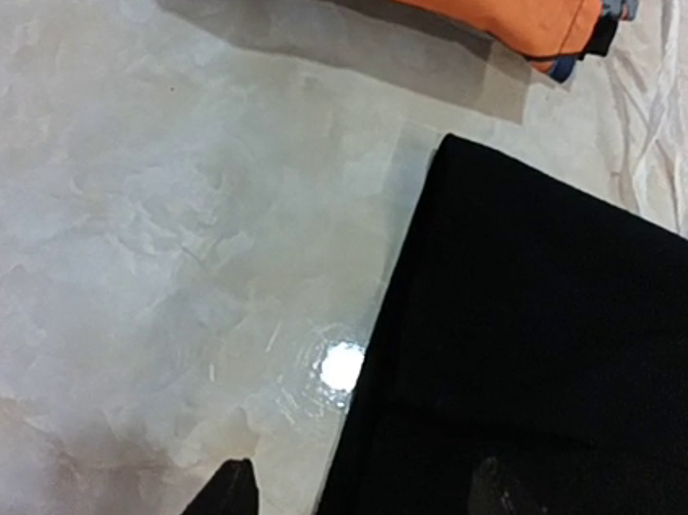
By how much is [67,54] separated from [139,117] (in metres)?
0.045

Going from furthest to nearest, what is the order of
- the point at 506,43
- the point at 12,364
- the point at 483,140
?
the point at 483,140 → the point at 506,43 → the point at 12,364

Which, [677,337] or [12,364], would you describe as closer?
[12,364]

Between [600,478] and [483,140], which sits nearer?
[600,478]

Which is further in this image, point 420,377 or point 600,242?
point 600,242

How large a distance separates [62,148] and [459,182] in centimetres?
14.2

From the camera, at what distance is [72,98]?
0.185 m

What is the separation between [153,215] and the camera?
0.178 meters

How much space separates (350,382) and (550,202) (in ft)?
0.320

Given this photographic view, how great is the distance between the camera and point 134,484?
15.2 centimetres

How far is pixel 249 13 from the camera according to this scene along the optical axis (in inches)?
8.29

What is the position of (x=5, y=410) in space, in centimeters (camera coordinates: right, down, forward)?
(-10.7, 5.1, 15.0)

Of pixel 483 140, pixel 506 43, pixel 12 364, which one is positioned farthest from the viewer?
pixel 483 140

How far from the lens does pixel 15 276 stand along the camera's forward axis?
16.3cm

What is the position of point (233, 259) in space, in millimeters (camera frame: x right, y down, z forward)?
(-36, 1, 179)

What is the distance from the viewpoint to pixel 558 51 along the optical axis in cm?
18.2

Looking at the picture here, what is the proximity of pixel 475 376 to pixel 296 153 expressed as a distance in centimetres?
9.9

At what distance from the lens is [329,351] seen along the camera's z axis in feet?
0.576

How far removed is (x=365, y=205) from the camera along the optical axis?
193 millimetres

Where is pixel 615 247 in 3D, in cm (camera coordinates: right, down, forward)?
(10.5, -0.2, 19.8)

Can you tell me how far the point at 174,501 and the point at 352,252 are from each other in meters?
0.100

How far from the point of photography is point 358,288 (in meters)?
0.184

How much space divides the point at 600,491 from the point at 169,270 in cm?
16.7
